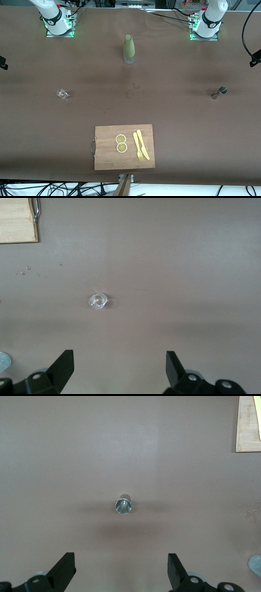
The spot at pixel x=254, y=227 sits 0.501 m from the camera.
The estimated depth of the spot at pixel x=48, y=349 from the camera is 0.613 m.
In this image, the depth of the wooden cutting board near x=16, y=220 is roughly 0.510 m.
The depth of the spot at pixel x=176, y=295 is 0.552 m.
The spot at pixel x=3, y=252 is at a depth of 0.549 m.
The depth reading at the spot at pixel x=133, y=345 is 0.595 m.
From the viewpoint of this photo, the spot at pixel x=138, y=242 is 0.524 m away.
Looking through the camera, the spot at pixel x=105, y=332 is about 0.590 m away.
